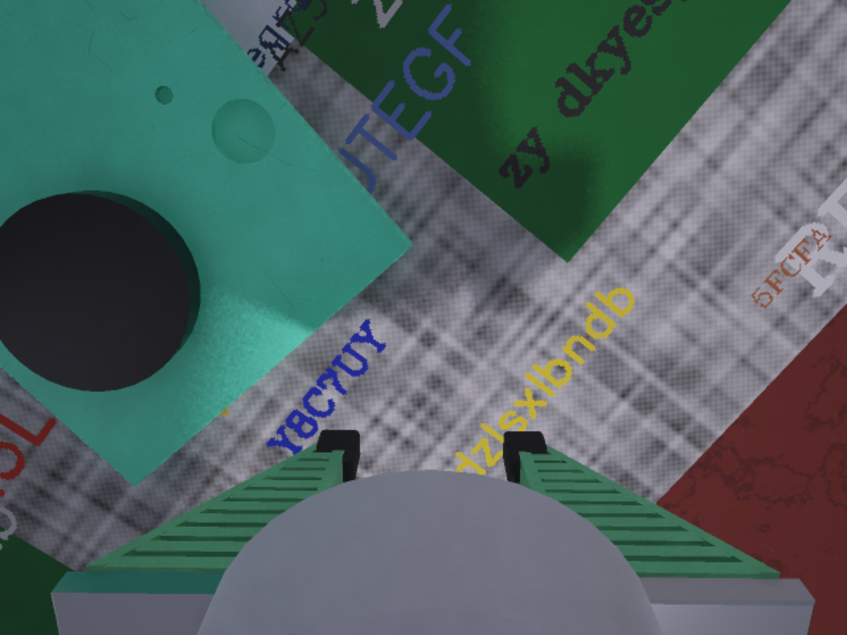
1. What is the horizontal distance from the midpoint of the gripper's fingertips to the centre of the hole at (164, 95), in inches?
4.3 inches
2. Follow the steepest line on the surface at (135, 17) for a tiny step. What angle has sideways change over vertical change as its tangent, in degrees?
90°
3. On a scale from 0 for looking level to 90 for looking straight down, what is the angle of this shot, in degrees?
75°
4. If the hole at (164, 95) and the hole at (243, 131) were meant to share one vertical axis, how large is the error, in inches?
0.9 inches
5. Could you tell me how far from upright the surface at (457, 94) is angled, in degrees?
90°
